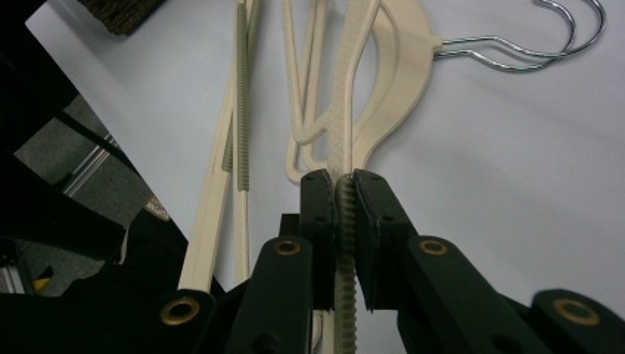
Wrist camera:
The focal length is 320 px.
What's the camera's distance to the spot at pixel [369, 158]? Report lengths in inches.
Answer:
6.9 inches.
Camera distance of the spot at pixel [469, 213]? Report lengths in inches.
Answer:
5.9 inches.
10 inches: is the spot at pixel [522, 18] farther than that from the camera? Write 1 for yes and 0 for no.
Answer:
0
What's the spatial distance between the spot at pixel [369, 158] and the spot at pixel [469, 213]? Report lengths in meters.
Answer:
0.056 meters.
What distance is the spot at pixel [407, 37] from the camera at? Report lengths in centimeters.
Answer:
19.2 centimeters.
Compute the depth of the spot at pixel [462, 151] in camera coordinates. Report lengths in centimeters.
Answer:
16.1 centimeters.
